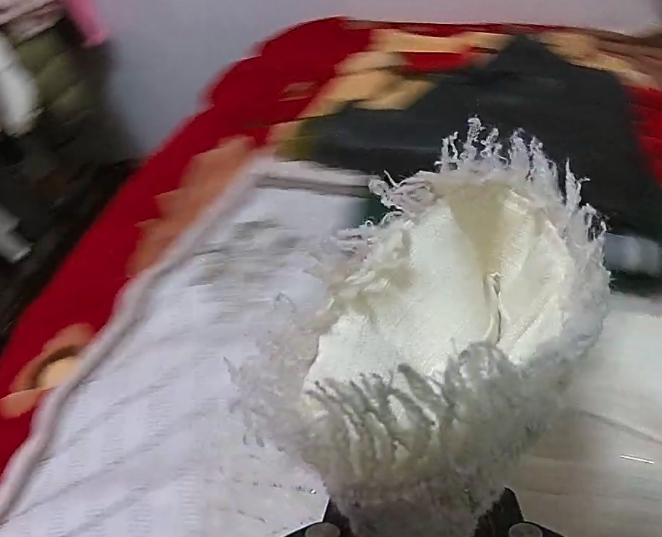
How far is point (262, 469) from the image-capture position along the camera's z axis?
1.161 feet

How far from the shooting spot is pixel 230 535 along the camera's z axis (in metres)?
0.32

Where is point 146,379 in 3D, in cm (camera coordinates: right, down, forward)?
(-21.8, 12.0, 47.4)

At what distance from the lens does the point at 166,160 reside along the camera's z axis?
0.81 m

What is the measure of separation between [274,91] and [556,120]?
68.3 centimetres

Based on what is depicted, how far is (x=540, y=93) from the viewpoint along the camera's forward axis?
0.42 meters

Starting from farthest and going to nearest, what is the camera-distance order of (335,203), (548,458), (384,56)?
(384,56)
(335,203)
(548,458)

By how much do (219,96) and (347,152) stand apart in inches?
26.30

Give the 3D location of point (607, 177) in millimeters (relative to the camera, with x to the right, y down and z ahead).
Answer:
(240, -90, 337)

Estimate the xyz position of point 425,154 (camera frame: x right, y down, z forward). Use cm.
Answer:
(8.4, -10.7, 39.7)

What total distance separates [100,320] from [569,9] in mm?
1141

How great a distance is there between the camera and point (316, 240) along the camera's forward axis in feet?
1.80

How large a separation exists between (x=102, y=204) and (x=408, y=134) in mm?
1684

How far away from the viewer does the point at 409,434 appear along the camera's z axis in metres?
0.07

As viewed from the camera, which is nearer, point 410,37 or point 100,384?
point 100,384

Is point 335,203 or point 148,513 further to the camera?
point 335,203

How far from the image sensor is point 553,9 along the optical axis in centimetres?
84.5

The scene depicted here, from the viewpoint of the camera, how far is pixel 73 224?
5.455 feet

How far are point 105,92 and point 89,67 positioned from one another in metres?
0.20

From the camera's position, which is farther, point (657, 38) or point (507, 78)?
point (657, 38)

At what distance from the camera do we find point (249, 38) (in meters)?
1.26

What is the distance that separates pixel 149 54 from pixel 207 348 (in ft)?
4.66

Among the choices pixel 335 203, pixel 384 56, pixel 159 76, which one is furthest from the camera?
pixel 159 76
